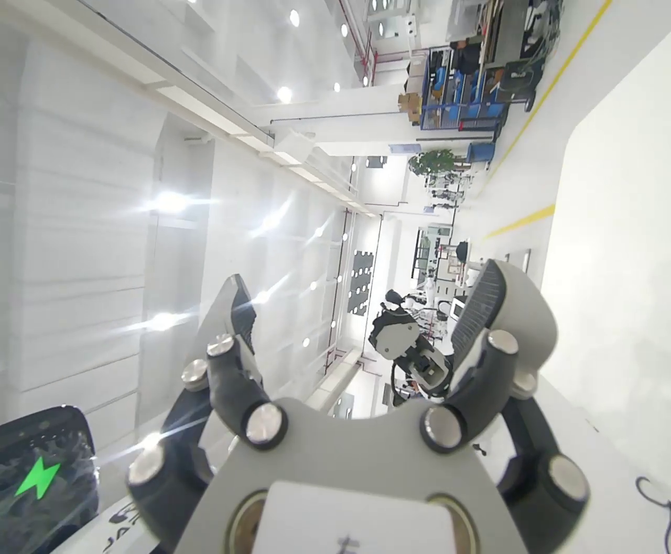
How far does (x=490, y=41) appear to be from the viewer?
3.079 metres

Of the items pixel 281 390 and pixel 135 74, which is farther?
pixel 281 390

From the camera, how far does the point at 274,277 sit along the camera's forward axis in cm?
608.7

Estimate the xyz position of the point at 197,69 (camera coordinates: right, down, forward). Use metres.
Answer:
(-2.779, -3.337, 4.115)

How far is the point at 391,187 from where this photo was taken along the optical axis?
7703 millimetres

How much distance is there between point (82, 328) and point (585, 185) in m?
5.510

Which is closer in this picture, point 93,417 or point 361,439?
point 361,439

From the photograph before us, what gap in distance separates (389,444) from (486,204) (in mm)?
5224

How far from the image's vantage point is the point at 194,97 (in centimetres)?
382.6

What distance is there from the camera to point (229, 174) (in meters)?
5.052

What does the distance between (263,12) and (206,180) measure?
3578 millimetres

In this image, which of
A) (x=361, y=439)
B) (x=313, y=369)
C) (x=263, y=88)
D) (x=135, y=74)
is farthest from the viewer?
(x=313, y=369)

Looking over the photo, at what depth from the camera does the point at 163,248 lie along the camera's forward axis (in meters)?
4.296

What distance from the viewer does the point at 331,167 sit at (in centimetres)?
702.9

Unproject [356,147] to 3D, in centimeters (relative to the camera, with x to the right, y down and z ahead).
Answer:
(2.4, -265.9, 553.0)

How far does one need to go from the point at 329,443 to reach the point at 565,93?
3.359 m

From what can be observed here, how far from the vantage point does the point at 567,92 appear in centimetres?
216.2

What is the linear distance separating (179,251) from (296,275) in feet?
9.545

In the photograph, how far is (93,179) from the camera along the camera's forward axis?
10.945 ft

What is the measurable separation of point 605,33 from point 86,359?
22.657 ft

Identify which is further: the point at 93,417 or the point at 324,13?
the point at 324,13

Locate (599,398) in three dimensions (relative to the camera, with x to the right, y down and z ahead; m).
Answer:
(0.371, 0.212, 0.355)

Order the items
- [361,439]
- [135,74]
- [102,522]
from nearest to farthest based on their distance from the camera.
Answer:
[361,439] < [102,522] < [135,74]
